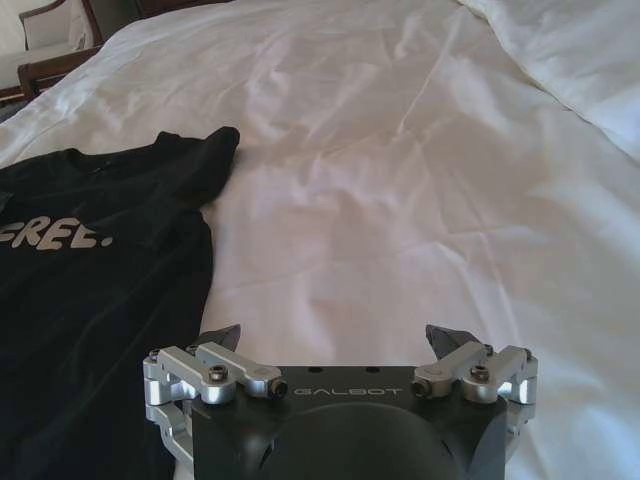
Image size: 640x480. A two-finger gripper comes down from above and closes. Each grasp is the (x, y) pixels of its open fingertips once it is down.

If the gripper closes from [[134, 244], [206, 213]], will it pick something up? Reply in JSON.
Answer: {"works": false, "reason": "slips"}

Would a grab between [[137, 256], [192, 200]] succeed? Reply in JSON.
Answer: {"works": true}

